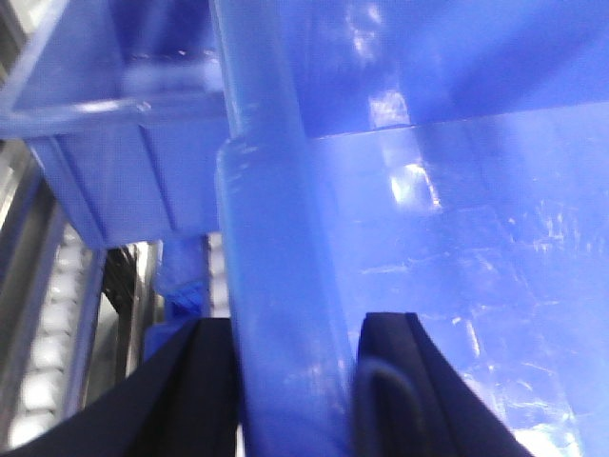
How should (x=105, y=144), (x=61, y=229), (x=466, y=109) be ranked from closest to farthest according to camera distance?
(x=466, y=109), (x=105, y=144), (x=61, y=229)

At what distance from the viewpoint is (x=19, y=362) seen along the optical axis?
399mm

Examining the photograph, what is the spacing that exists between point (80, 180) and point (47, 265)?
4.61 inches

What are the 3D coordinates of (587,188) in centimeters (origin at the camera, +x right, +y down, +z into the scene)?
(19.4, -1.2, 31.1)

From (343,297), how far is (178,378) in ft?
0.683

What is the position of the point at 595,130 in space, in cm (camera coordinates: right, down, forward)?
(21.2, -5.3, 33.1)

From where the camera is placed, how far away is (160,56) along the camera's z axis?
766 mm

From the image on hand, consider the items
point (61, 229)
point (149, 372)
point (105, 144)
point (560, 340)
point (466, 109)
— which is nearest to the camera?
point (149, 372)

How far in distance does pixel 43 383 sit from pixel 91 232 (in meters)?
0.136

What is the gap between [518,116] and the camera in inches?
13.02

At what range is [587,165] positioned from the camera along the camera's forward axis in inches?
12.54

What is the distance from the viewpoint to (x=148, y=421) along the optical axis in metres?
0.072

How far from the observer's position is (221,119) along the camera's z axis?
14.54 inches

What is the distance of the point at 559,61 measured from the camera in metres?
0.293

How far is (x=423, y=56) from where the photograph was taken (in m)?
0.271

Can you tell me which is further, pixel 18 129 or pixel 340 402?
pixel 18 129

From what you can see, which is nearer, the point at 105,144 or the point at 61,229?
the point at 105,144

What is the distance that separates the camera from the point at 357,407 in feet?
0.294

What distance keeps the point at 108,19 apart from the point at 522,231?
2.062ft

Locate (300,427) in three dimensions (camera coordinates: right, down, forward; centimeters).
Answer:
(0.2, 4.1, 8.8)

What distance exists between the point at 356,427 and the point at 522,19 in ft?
0.868

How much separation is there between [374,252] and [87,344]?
0.300m

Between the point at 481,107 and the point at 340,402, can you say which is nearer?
the point at 340,402
